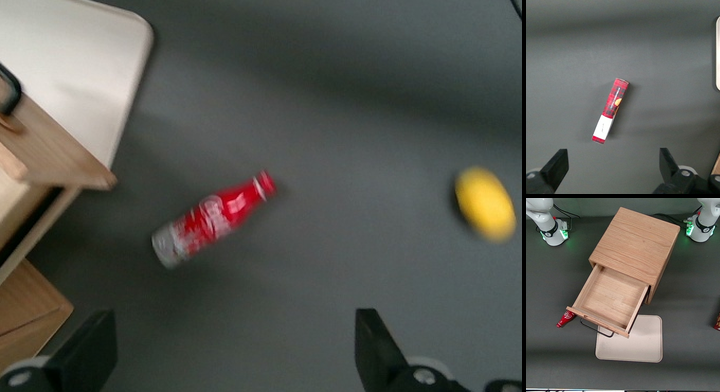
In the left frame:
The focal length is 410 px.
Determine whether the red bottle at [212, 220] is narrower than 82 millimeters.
Yes
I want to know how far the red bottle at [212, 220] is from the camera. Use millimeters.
550 millimeters
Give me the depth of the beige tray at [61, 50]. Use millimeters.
625 millimeters
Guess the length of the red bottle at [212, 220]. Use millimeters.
199 millimeters
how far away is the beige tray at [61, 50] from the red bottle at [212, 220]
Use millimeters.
360 millimeters
